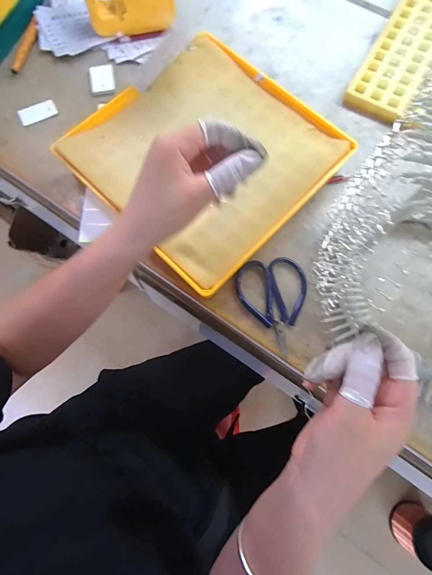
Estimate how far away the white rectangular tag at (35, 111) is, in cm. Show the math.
Edge pixels: (19, 119), (56, 106)
Actual size: about 5.5 cm
Size in pixels = sqrt((56 - 19)^2 + (119 - 106)^2) = 39 px
Focal length: about 300 px
Distance from the camera = focal length * actual size / size in pixels = 300 * 5.5 / 39 = 42.3 cm
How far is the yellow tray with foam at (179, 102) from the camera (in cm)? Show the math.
Edge pixels: (156, 255), (306, 105)
Actual size: about 27.4 cm
Size in pixels = sqrt((306 - 156)^2 + (255 - 105)^2) = 212 px
Distance from the camera = focal length * actual size / size in pixels = 300 * 27.4 / 212 = 38.8 cm
